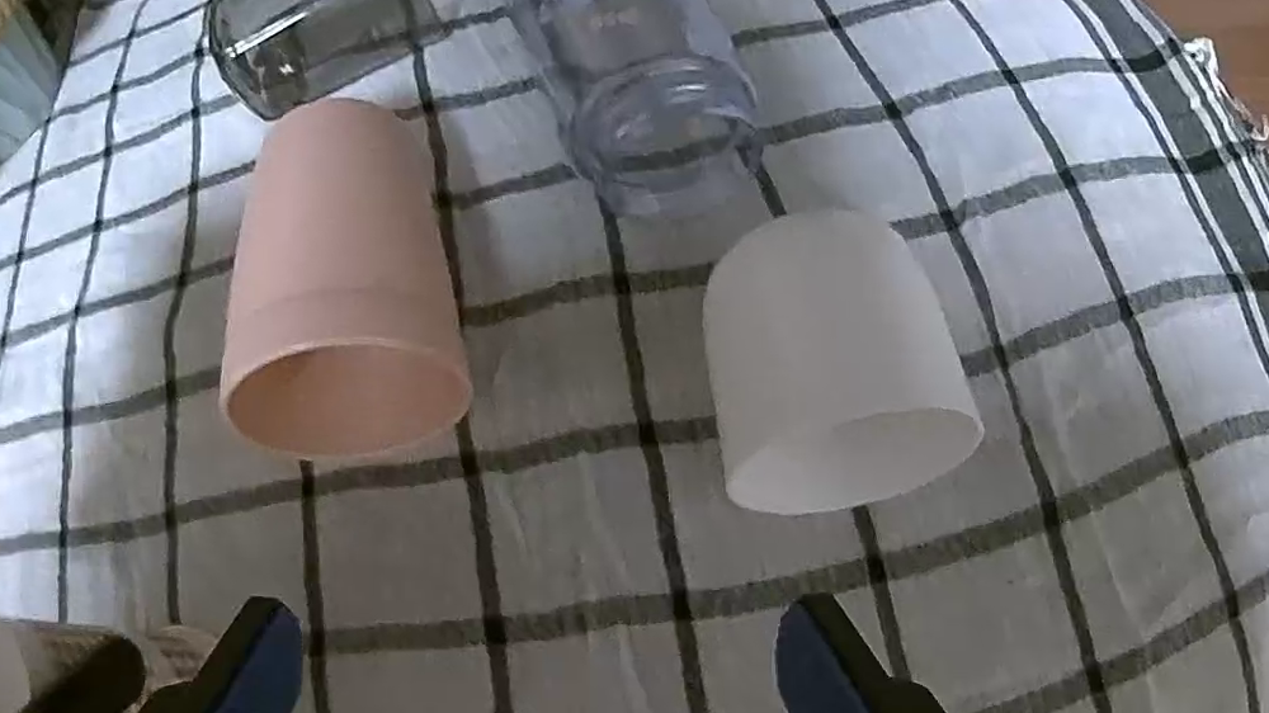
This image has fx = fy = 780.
[INFO] object width the pink cup at (339, 338) (cm): 6.7
[INFO] camera range to the pink cup at (339, 338) (cm): 19.6
[INFO] estimated depth of the white cup at (840, 390) (cm): 16.6
